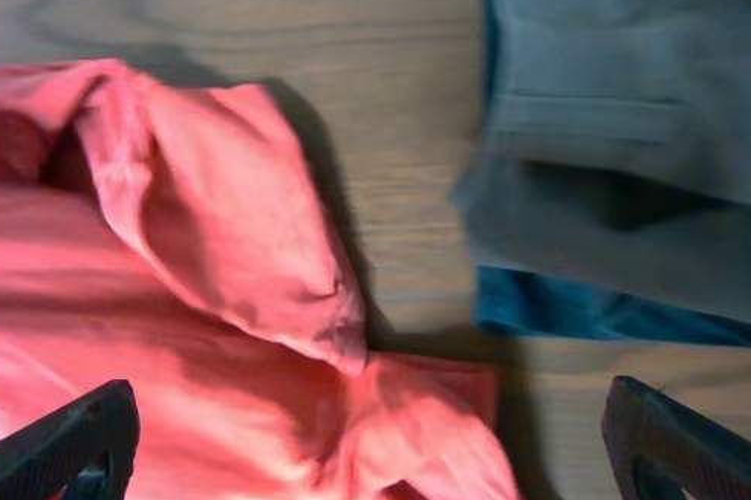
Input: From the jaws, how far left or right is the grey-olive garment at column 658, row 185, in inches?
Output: Right: 3.6in
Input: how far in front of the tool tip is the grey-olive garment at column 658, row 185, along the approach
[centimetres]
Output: About 7.6cm
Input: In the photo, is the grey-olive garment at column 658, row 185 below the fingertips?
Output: No
